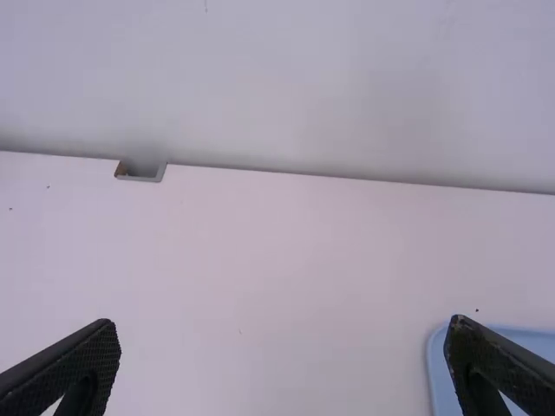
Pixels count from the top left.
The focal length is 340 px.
| EE vertical move in image to aim at the blue tray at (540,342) | Down |
| the blue tray sideways distance from gripper | Right by 26.2 centimetres |
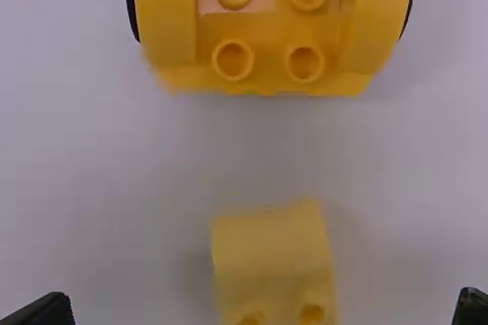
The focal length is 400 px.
| the block at (271,253) sideways distance from gripper | Right by 0.2 centimetres |
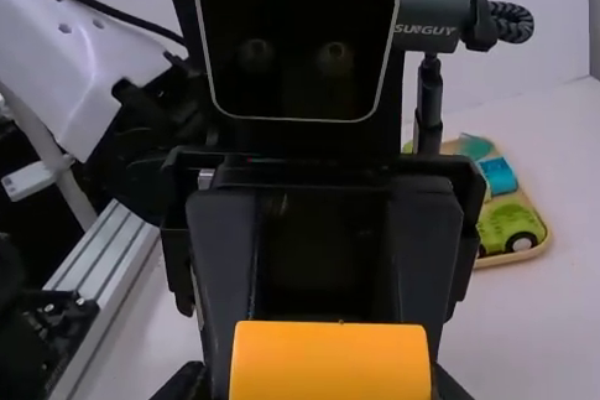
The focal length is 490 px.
| the yellow block sideways distance from gripper | Right by 0.3 centimetres |
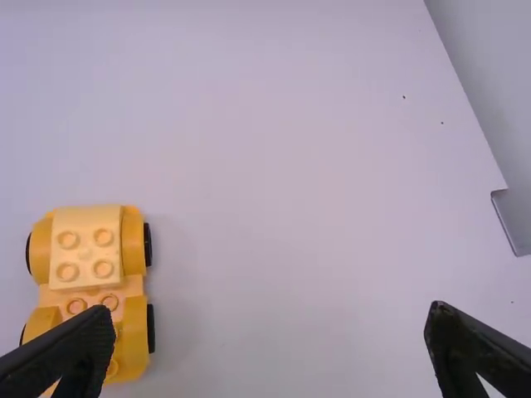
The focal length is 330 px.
| the pale yellow block at (85,253) sideways distance from gripper | Left by 9.2 centimetres |
